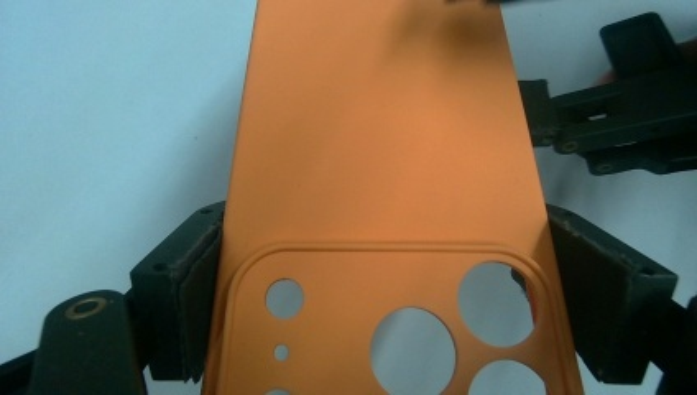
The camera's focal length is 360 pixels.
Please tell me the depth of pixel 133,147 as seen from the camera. 176 mm
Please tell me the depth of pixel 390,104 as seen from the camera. 84 mm
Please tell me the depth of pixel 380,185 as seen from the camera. 76 mm
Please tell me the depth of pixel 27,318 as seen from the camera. 145 mm
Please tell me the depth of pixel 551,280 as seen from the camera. 73 mm
